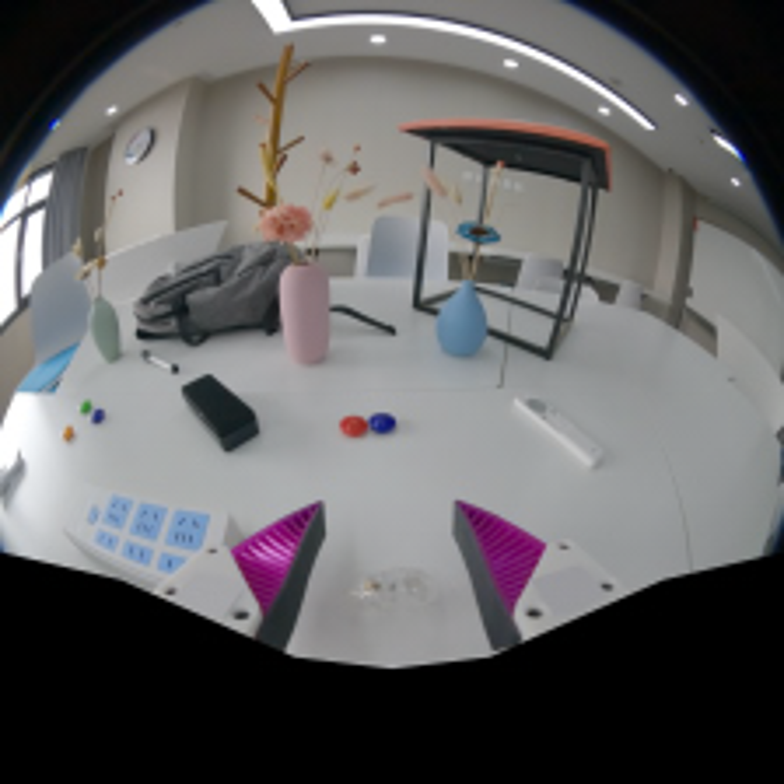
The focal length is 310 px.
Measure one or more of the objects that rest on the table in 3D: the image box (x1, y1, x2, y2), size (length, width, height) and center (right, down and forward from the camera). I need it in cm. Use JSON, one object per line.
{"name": "red ball", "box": [340, 416, 368, 438], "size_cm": [2.8, 1.6, 1.5], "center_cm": [-4.3, 4.2, 34.2]}
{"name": "blue ball", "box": [368, 413, 396, 434], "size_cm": [2.7, 1.7, 1.5], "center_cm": [-1.2, 3.9, 35.0]}

